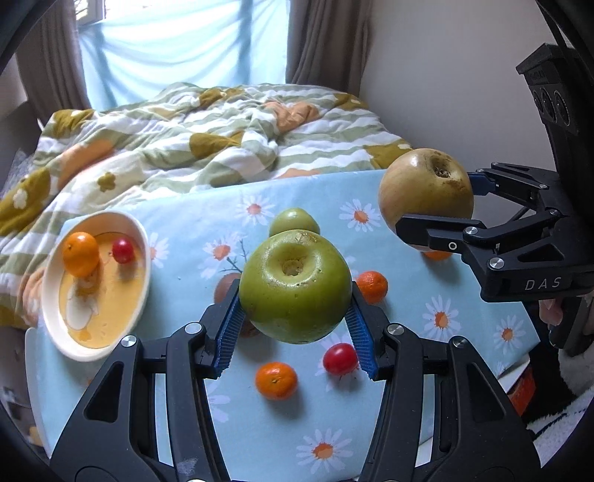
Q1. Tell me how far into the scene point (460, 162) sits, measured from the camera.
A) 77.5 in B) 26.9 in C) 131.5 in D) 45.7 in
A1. B

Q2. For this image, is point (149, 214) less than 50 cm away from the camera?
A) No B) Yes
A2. B

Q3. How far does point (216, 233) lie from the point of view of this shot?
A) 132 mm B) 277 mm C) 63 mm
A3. B

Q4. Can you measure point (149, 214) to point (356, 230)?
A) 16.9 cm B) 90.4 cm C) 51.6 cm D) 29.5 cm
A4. D

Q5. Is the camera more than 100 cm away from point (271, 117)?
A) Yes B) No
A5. B

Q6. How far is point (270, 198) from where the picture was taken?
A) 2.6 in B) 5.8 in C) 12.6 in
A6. C

